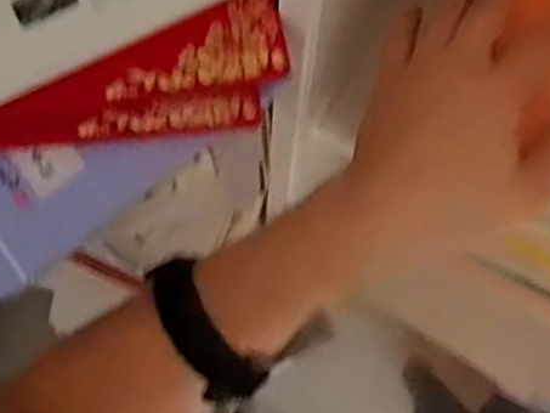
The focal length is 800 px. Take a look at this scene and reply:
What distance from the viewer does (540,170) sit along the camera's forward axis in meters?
0.364

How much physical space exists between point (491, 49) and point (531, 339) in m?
0.467

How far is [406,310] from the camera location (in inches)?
33.16

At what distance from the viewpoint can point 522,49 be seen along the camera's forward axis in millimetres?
382

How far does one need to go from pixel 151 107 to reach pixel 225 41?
49mm

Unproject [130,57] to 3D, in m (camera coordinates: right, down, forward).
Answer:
(-0.071, -0.072, 0.382)

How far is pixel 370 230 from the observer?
14.28 inches

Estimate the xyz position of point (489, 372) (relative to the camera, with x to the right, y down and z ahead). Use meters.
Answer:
(0.198, 0.154, 0.814)

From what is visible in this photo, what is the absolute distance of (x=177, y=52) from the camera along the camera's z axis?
0.384 metres

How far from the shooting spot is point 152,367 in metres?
0.408

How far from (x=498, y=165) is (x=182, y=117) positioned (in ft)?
0.486

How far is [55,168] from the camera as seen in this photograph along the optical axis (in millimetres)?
403

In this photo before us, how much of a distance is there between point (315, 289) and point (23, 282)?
14.5 cm

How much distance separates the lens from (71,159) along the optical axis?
403mm

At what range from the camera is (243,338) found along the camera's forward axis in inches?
15.25

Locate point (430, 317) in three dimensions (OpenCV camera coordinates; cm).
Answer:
(14.8, 10.7, 83.3)
